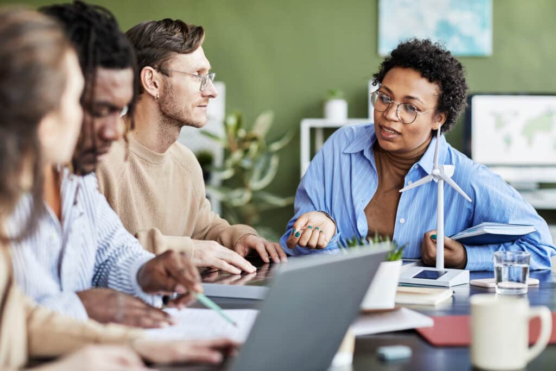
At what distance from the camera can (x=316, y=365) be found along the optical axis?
2.76 ft

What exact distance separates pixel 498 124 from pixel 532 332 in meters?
3.96

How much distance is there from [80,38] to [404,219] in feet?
4.28

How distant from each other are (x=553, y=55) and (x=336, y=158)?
345 cm

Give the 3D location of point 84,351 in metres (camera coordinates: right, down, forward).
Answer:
(-0.23, 0.20, 0.71)

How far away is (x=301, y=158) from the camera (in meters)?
5.02

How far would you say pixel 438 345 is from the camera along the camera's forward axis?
0.96 m

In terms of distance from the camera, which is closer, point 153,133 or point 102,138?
point 102,138

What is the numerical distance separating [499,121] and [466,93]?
2598 millimetres

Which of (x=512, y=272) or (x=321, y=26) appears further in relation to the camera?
(x=321, y=26)

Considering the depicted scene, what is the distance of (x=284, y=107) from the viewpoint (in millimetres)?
5023

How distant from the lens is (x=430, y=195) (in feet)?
6.75

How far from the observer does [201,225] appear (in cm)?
225

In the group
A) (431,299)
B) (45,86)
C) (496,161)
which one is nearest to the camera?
(45,86)

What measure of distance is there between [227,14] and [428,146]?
3.23 m

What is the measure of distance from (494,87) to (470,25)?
1.80ft

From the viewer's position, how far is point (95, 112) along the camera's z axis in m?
1.07

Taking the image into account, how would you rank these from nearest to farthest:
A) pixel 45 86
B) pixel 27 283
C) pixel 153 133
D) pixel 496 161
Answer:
1. pixel 45 86
2. pixel 27 283
3. pixel 153 133
4. pixel 496 161

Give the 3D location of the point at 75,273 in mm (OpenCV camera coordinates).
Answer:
(-380, 165, 1121)

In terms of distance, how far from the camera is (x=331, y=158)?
2.23 meters

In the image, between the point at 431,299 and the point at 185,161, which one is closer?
the point at 431,299

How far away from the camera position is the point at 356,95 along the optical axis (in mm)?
4965

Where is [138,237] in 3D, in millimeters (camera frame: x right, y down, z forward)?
(-374, 140, 1607)
